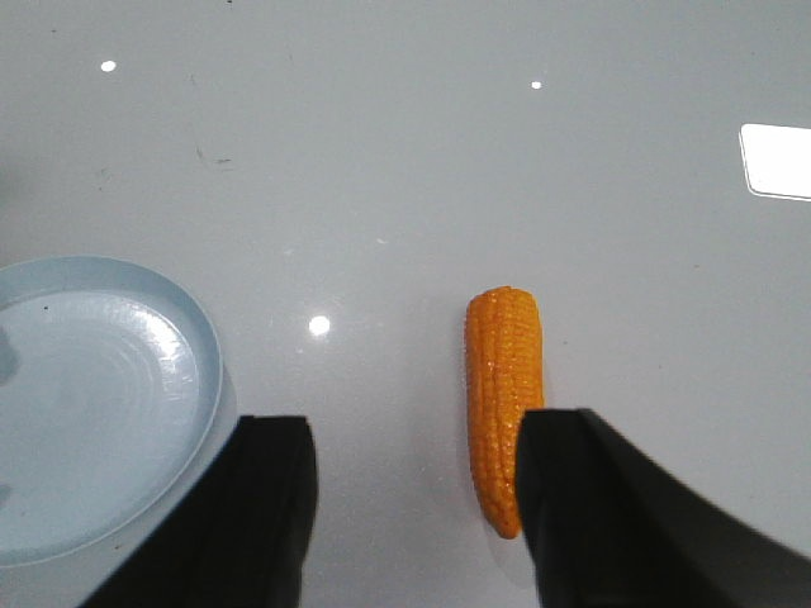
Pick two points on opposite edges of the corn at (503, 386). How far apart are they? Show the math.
True size ≈ 13.5 cm
Edge pixels: (502, 286), (507, 537)
Apparent size = sqrt((507 - 502)^2 + (537 - 286)^2) = 251 px
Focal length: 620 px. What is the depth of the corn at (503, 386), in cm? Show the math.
Distance = focal length * true size / apparent size = 620 * 13.5 / 251 = 33.3 cm
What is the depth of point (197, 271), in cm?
42.5
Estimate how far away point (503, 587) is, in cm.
31.0
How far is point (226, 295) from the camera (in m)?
0.413
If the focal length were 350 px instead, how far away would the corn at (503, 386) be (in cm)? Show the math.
Distance = focal length * true size / apparent size = 350 * 13.5 / 251 = 18.8 cm
